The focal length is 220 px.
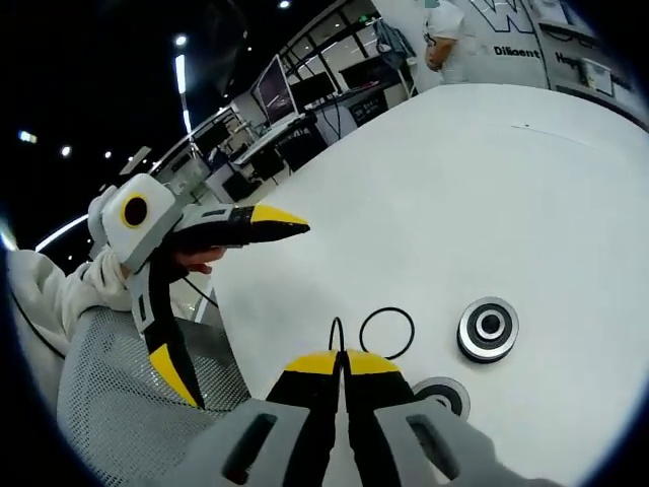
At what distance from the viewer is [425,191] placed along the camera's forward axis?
0.245 m

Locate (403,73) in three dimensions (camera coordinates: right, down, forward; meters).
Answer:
(0.767, -1.959, 1.712)

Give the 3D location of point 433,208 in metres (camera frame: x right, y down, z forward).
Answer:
(0.110, -0.045, 0.218)

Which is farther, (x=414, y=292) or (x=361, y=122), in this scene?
(x=361, y=122)

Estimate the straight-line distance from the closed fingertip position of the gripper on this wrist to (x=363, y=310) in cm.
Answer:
5.6

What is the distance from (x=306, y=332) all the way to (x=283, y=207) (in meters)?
0.283

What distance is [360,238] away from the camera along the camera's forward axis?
0.241 meters

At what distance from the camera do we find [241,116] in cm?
420.7

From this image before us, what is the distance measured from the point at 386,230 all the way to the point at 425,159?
0.162m

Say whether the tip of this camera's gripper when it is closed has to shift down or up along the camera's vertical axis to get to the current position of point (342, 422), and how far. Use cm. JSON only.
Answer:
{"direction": "down", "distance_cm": 6.0}

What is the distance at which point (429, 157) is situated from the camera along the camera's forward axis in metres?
0.296

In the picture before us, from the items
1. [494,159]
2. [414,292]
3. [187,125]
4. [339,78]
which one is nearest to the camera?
[414,292]

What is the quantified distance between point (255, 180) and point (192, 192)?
2244 millimetres

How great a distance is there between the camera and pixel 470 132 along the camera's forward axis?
0.300 meters

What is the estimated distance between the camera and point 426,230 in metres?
0.202

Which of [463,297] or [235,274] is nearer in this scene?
[463,297]

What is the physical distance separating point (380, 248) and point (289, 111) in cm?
62.7

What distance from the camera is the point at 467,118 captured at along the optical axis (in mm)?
347

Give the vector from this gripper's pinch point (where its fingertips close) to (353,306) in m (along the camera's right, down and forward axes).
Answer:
(0.013, -0.011, 0.058)

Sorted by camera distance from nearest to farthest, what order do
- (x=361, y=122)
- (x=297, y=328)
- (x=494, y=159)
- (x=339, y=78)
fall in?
(x=297, y=328)
(x=494, y=159)
(x=361, y=122)
(x=339, y=78)

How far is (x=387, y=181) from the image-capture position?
0.982 feet

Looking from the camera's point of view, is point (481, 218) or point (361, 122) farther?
point (361, 122)

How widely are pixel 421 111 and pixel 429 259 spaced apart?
54.0 centimetres

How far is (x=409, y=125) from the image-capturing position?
17.29 inches

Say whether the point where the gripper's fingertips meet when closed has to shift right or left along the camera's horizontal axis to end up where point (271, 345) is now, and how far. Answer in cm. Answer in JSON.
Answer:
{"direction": "left", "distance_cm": 6.7}

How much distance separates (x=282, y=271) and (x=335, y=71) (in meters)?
4.170

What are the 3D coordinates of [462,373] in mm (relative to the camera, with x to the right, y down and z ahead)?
(83, 80, 104)
